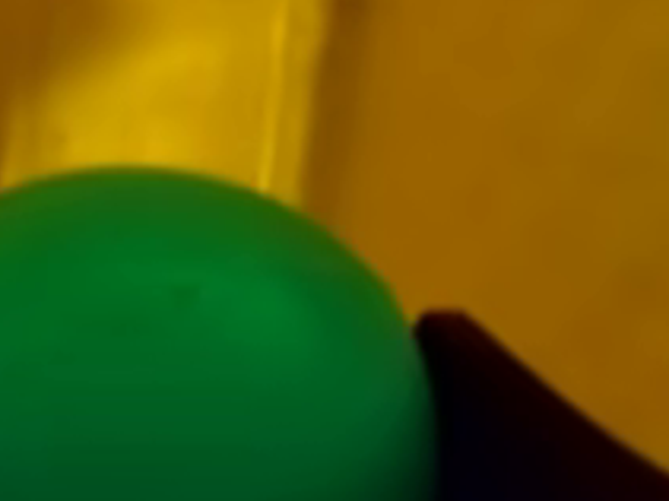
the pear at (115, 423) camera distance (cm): 10.7
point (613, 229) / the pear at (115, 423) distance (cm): 10.6
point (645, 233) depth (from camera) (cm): 18.3
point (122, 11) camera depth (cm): 22.2
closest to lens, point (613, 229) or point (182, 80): point (613, 229)
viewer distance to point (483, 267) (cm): 21.8
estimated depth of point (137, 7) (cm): 22.3
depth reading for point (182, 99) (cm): 23.0
